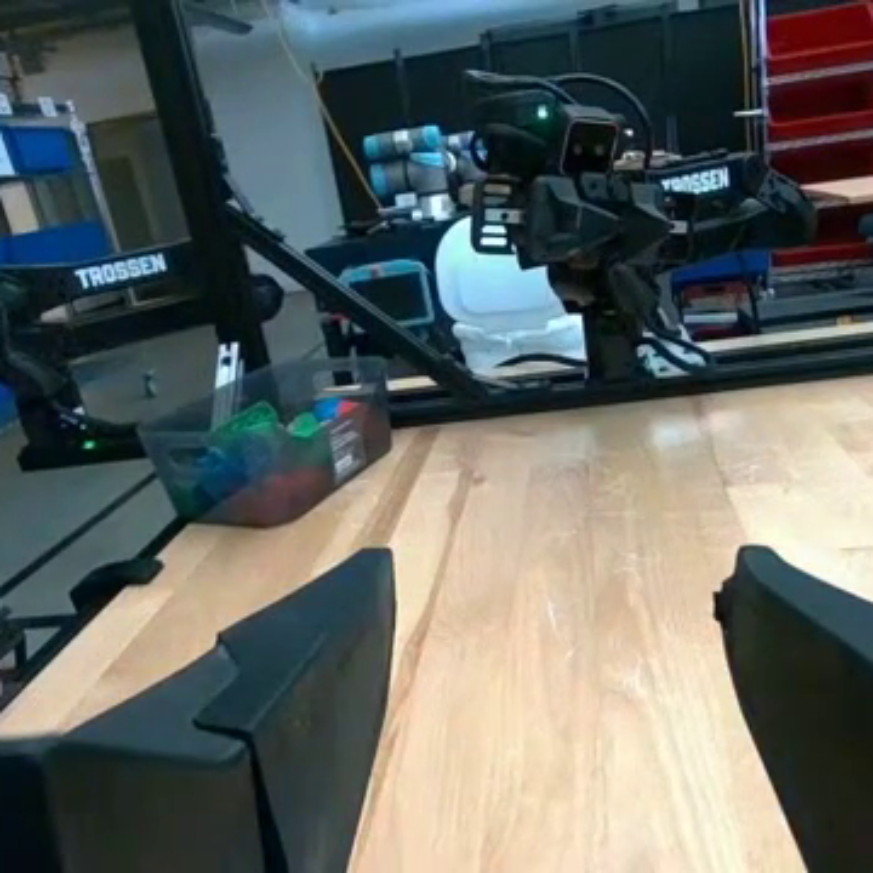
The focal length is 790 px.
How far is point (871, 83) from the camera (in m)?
3.728
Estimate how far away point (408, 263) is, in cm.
288.4
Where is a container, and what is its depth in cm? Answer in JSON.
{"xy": [275, 440], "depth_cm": 60.5}
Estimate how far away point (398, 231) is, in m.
2.890
